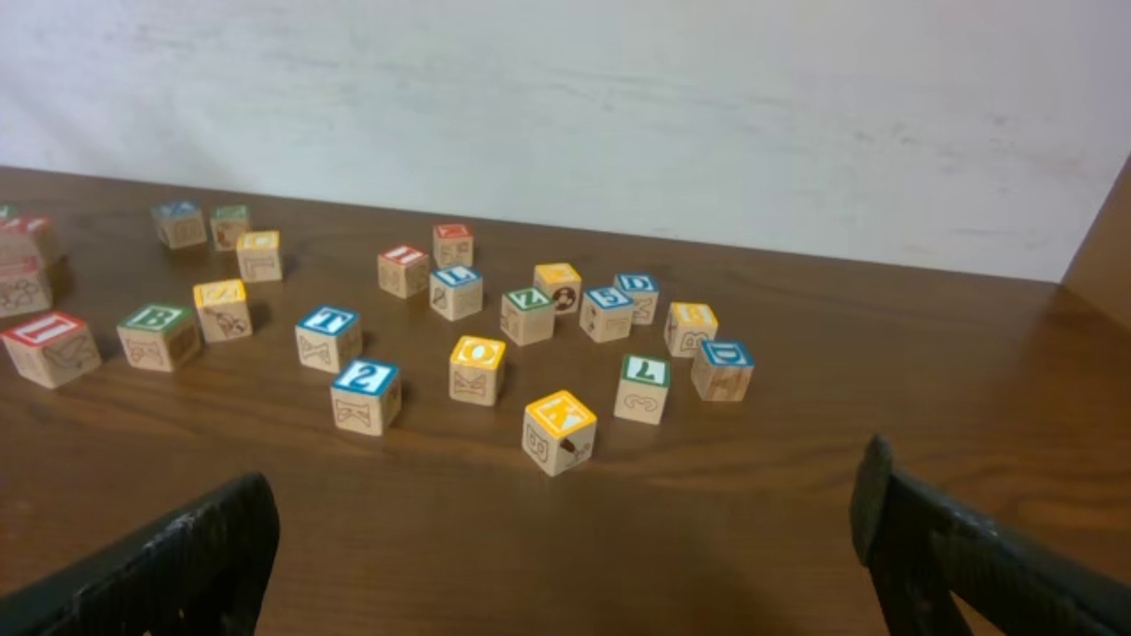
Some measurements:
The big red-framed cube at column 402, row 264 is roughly 0.039 m across.
